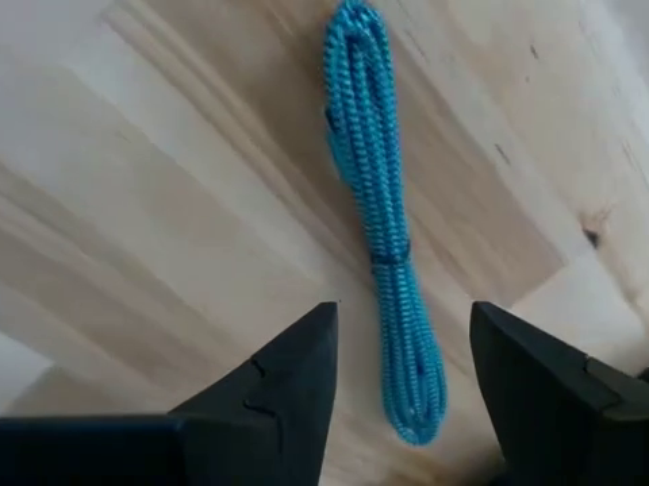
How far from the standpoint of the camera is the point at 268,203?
0.155 m

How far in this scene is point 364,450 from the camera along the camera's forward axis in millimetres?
217

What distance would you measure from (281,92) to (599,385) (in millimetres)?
117

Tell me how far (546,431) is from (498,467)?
7.92 inches

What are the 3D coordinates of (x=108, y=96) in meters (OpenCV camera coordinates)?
(-0.063, -0.043, 0.135)

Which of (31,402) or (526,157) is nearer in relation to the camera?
(526,157)

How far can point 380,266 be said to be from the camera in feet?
0.521

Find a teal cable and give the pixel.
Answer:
(381, 215)

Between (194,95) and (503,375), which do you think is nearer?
(503,375)

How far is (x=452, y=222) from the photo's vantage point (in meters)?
0.165

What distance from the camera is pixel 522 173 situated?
15.9cm

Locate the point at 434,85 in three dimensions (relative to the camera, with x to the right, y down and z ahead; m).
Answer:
(0.037, -0.052, 0.142)

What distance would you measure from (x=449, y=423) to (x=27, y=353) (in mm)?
184

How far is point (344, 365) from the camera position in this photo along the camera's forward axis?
19.3cm

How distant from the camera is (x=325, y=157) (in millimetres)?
150

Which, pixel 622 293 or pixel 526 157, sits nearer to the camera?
pixel 526 157

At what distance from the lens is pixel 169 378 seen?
0.183m

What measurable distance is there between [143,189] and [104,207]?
1.4 cm
